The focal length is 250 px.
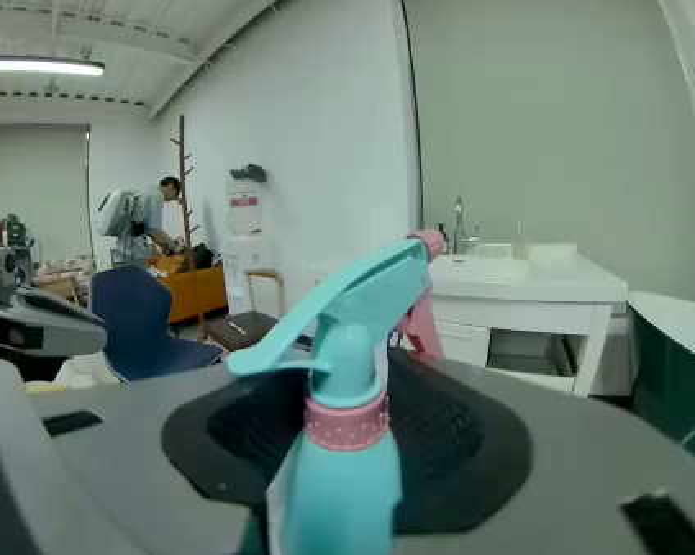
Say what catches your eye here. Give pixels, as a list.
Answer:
- bottle (336,470)

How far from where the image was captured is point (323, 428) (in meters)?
0.095

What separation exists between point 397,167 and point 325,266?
0.645 meters

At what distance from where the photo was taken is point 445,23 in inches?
34.52

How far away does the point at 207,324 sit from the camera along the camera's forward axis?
4.312 feet

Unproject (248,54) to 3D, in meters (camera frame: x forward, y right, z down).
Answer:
(1.503, -0.884, -1.850)

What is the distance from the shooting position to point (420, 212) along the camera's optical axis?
1291mm

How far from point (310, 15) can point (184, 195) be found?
154.0 centimetres

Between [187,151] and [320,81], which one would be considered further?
[187,151]

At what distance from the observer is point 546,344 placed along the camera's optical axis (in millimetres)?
891

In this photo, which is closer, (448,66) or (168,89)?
(448,66)

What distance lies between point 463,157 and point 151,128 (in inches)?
168.45

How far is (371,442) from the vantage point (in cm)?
9.7

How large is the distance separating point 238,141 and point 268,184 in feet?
1.837

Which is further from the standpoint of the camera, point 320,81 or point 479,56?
point 320,81

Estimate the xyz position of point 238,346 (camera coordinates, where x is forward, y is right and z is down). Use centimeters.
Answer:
(112.2, -50.5, 33.3)

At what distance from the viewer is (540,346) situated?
35.81 inches

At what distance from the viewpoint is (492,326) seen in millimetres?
670
